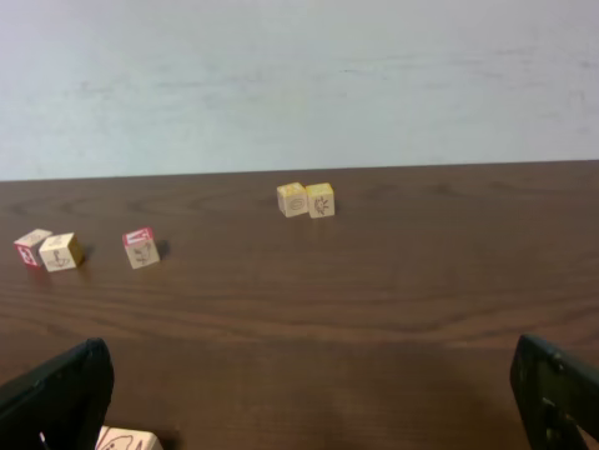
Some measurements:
Please compute the straight-line distance between the surface at x=38, y=273 and the surface at x=387, y=108. In millimetres, please. Use a full sentence.
The straight-line distance between the surface at x=38, y=273 and the surface at x=387, y=108 is 473 millimetres.
Need depth of the surface at x=38, y=273 from the camera. In millimetres, please. Use a full sentence.
The surface at x=38, y=273 sits 446 millimetres from the camera.
is the surface at x=175, y=389 nearer to camera compared to the surface at x=387, y=108
yes
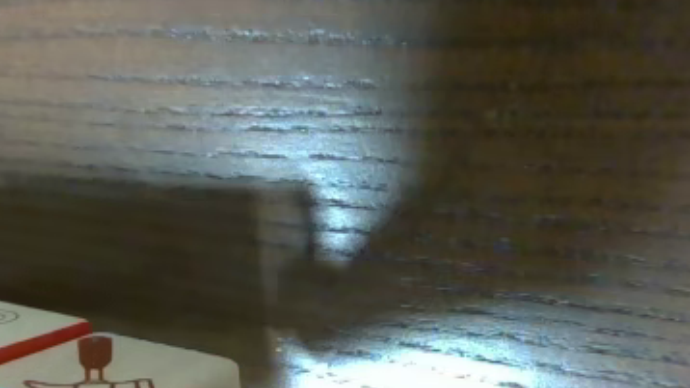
Please compute the straight-line distance between the surface at x=99, y=110 and the surface at x=41, y=132. In millimetres, please. Use a full sentence.
The straight-line distance between the surface at x=99, y=110 and the surface at x=41, y=132 is 13 millimetres.
Need depth of the surface at x=679, y=371 from the camera. In millimetres, please. Use a full sentence.
The surface at x=679, y=371 sits 92 millimetres from the camera.
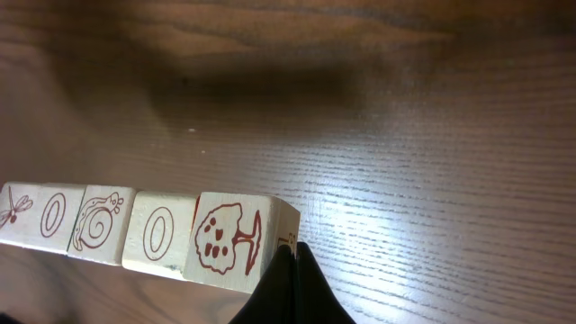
Please compute the straight-line distance between the surface at x=147, y=93 and the surface at x=48, y=171. In millimetres, please. Use a full sentence.
The straight-line distance between the surface at x=147, y=93 and the surface at x=48, y=171 is 178 millimetres.
Need depth of the surface at x=196, y=81 from the camera. In millimetres, please. Use a full sentence.
The surface at x=196, y=81 sits 198 millimetres from the camera.
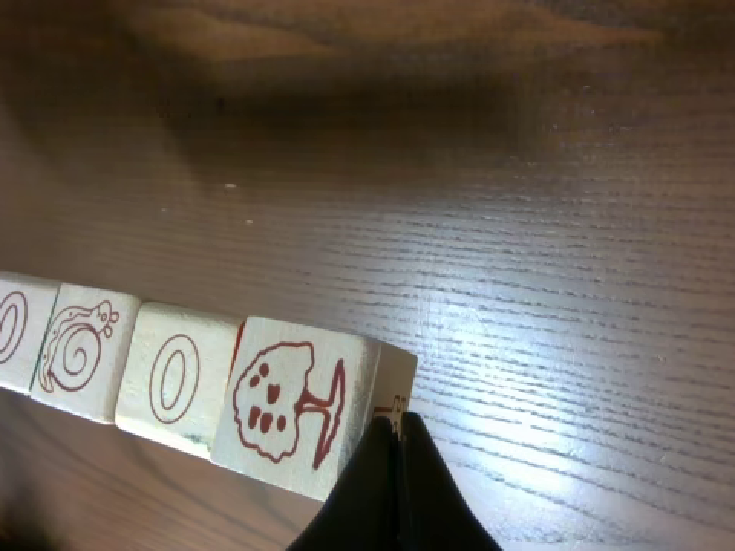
Please compute the straight-line distance between the surface at x=455, y=404 and the surface at x=166, y=472. In millimetres, please. Use a full sentence.
The straight-line distance between the surface at x=455, y=404 and the surface at x=166, y=472 is 202 millimetres.
Need depth of the surface at x=35, y=248 from the camera. In millimetres, please. Use a full sentence.
The surface at x=35, y=248 sits 291 millimetres from the camera.
